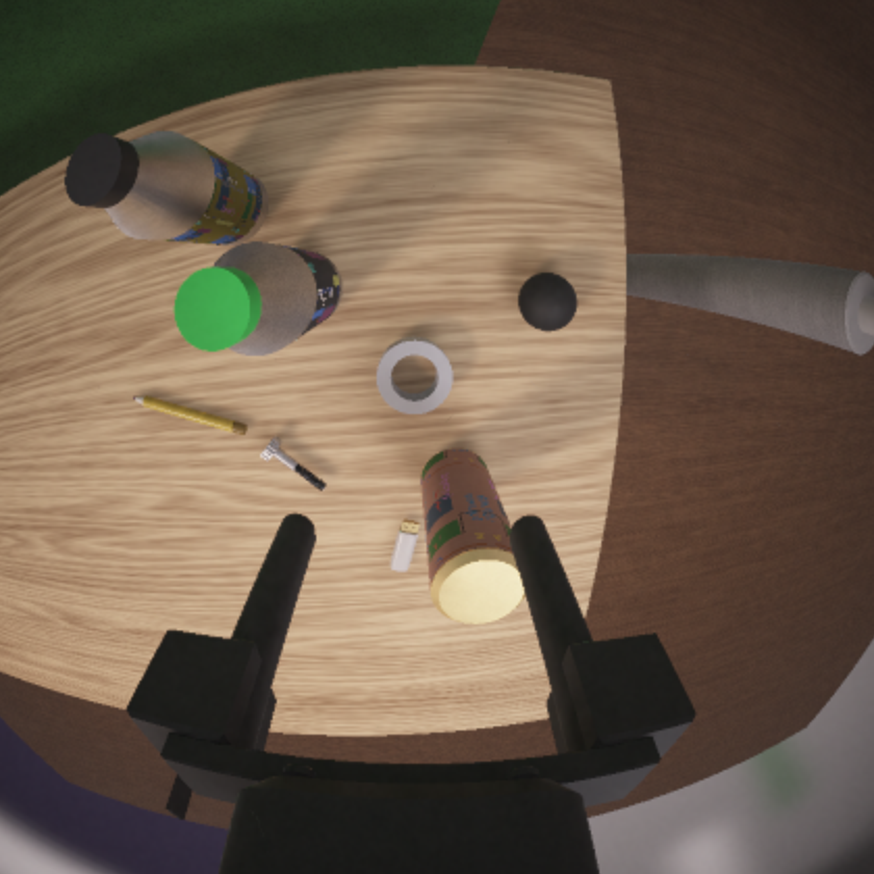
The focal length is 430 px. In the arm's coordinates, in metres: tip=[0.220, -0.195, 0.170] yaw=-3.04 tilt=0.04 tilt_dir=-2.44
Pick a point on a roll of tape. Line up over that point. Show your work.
Roll of tape: at (423, 398)
Going straight down, the gripper lands at: (406, 383)
Gap right in the picture ≈ 0.011 m
Gap up in the picture ≈ -0.006 m
Picture right, in the arm's axes = (cos(yaw), sin(yaw)) = (cos(-3.04), sin(-3.04)) = (-0.995, -0.101)
Picture up, in the arm's axes = (-sin(yaw), cos(yaw)) = (0.101, -0.995)
Move = gap right × picture right + gap up × picture up = 0.011 × (-0.995, -0.101) + (-0.006) × (0.101, -0.995) = (-0.012, 0.005) m
Target = tip + move = (0.220, -0.195) + (-0.012, 0.005) = (0.208, -0.190) m
Length of the move = √((-0.012)² + 0.005²) = 0.013 m
Already lined up (within 0.02 m)? 0.013 < 0.02, so yes
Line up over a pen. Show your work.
Pen: at (192, 415)
Going straight down, the gripper lands at: (406, 383)
Gap right in the picture ≈ -0.164 m
Gap up in the picture ≈ -0.018 m
Picture right, in the arm's axes = (cos(yaw), sin(yaw)) = (cos(-3.04), sin(-3.04)) = (-0.995, -0.101)
Picture up, in the arm's axes = (-sin(yaw), cos(yaw)) = (0.101, -0.995)
Move = gap right × picture right + gap up × picture up = -0.164 × (-0.995, -0.101) + (-0.018) × (0.101, -0.995) = (0.161, 0.034) m
Target = tip + move = (0.220, -0.195) + (0.161, 0.034) = (0.381, -0.161) m
Length of the move = √(0.161² + 0.034²) = 0.165 m
Already lined up (within 0.02 m)? 0.165 ≥ 0.02, so no
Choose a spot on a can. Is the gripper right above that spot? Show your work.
Can: at (467, 540)
Going straight down, the gripper lands at: (406, 383)
Gap right in the picture ≈ 0.029 m
Gap up in the picture ≈ -0.049 m
Picture right, in the arm's axes = (cos(yaw), sin(yaw)) = (cos(-3.04), sin(-3.04)) = (-0.995, -0.101)
Picture up, in the arm's axes = (-sin(yaw), cos(yaw)) = (0.101, -0.995)
Move = gap right × picture right + gap up × picture up = 0.029 × (-0.995, -0.101) + (-0.049) × (0.101, -0.995) = (-0.034, 0.046) m
Target = tip + move = (0.220, -0.195) + (-0.034, 0.046) = (0.186, -0.149) m
Length of the move = √((-0.034)² + 0.046²) = 0.057 m
Lined up (within 0.02 m)? 0.057 ≥ 0.02, so no
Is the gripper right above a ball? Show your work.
Ball: at (548, 302)
Going straight down, the gripper lands at: (406, 383)
Gap right in the picture ≈ 0.086 m
Gap up in the picture ≈ 0.064 m
Picture right, in the arm's axes = (cos(yaw), sin(yaw)) = (cos(-3.04), sin(-3.04)) = (-0.995, -0.101)
Picture up, in the arm's axes = (-sin(yaw), cos(yaw)) = (0.101, -0.995)
Move = gap right × picture right + gap up × picture up = 0.086 × (-0.995, -0.101) + 0.064 × (0.101, -0.995) = (-0.079, -0.072) m
Target = tip + move = (0.220, -0.195) + (-0.079, -0.072) = (0.141, -0.267) m
Length of the move = √((-0.079)² + (-0.072)²) = 0.107 m
Lined up (within 0.02 m)? 0.107 ≥ 0.02, so no
